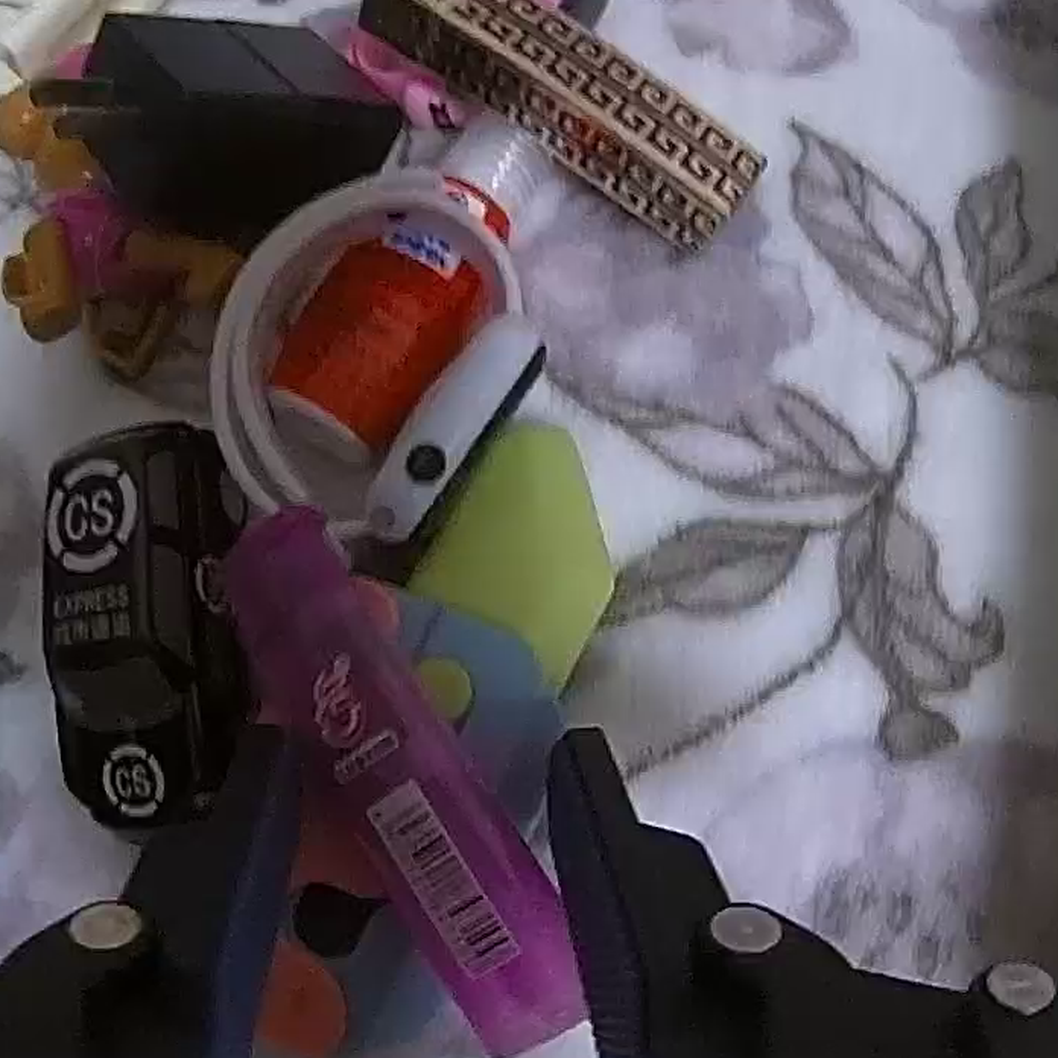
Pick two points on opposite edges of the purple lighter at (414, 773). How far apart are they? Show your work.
Physical span ≈ 1.8 cm
Endpoints: (343, 819), (459, 746)
Span in pixels = sqrt((459 - 343)^2 + (819 - 746)^2) = 137 px
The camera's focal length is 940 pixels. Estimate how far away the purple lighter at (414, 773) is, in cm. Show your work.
Distance = focal length * physical span / span in pixels = 940 * 1.8 / 137 = 12.4 cm
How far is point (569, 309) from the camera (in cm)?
16.8
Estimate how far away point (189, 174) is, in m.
0.15
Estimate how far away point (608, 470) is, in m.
0.16
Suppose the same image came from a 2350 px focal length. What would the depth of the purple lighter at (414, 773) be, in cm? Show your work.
Distance = focal length * physical span / span in pixels = 2350 * 1.8 / 137 = 30.9 cm
